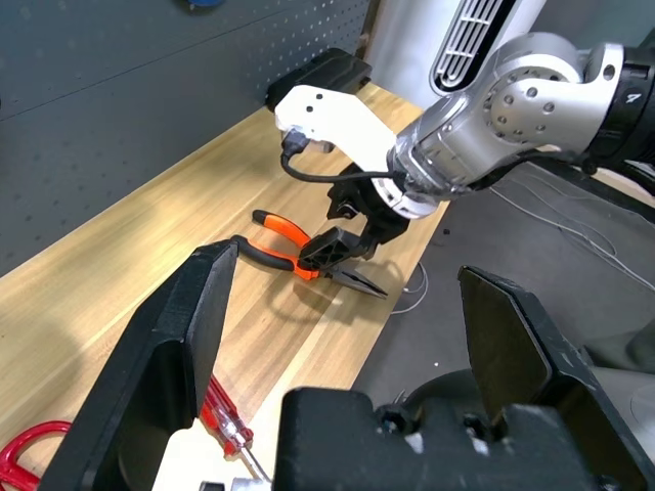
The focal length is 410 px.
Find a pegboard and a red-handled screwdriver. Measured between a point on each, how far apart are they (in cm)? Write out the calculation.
Pegboard: pixel (117, 87), depth ≈ 32.7 cm
Red-handled screwdriver: pixel (219, 414), depth ≈ 30.7 cm
Offset in the image plane ≈ 27.3 cm
Depth offset = 32.7 - 30.7 = 2.0 cm
Distance = √(offset in the image plane² + depth offset²) = √(27.3² + 2.0²) = 27.4 cm
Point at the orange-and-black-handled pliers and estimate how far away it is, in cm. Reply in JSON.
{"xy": [269, 258], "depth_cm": 40.2}
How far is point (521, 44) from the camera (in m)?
0.215
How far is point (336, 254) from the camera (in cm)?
34.4
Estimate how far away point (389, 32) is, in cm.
95.7
